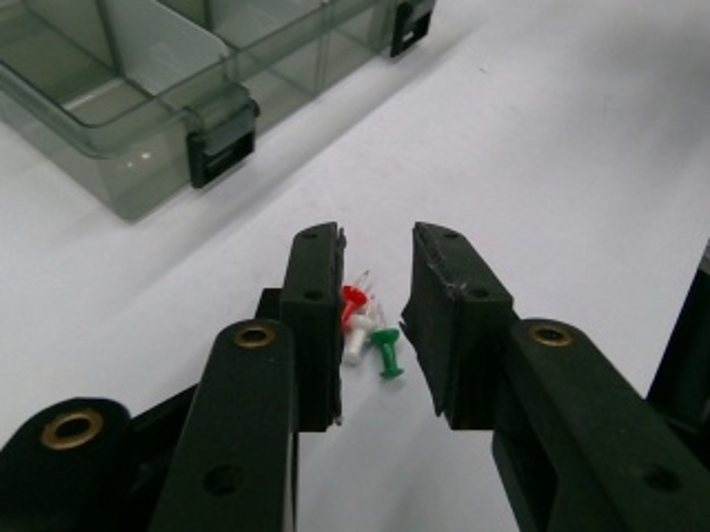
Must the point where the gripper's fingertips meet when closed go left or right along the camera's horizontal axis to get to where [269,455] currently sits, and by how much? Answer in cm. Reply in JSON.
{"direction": "left", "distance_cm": 1.7}

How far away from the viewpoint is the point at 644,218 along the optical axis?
197 millimetres

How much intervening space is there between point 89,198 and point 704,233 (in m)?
0.235

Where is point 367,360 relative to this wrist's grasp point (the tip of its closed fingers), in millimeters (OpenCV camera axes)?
(-4, 26, 33)

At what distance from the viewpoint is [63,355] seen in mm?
131

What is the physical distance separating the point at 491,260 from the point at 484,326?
9.7 cm

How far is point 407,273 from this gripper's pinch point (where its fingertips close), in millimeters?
52

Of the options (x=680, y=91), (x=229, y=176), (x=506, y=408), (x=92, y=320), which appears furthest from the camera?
(x=680, y=91)

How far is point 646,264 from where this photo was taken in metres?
0.183

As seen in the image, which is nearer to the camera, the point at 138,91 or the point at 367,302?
the point at 367,302

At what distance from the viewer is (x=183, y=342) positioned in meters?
0.138

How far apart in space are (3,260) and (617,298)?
20.3 cm

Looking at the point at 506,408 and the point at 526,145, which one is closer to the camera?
the point at 506,408

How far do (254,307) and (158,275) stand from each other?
0.032 meters

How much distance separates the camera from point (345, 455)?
12.8 cm

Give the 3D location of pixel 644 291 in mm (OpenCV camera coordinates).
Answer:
(105, 9, 175)

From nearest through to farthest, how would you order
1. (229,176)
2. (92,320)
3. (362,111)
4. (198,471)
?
(198,471), (92,320), (229,176), (362,111)

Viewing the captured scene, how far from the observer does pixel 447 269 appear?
0.290ft

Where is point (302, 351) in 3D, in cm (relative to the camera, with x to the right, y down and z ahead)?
(-0.8, 1.3, 7.6)

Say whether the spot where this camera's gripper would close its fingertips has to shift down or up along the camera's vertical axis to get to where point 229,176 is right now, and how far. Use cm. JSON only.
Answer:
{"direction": "up", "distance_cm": 3.5}

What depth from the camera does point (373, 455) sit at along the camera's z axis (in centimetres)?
12.9

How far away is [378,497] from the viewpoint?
12.4 cm

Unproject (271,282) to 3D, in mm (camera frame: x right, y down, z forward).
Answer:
(-27, 5, 154)

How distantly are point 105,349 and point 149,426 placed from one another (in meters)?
0.083

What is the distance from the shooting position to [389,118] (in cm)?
20.6

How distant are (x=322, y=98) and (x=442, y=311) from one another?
0.487 ft

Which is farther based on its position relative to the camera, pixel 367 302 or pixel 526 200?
pixel 526 200
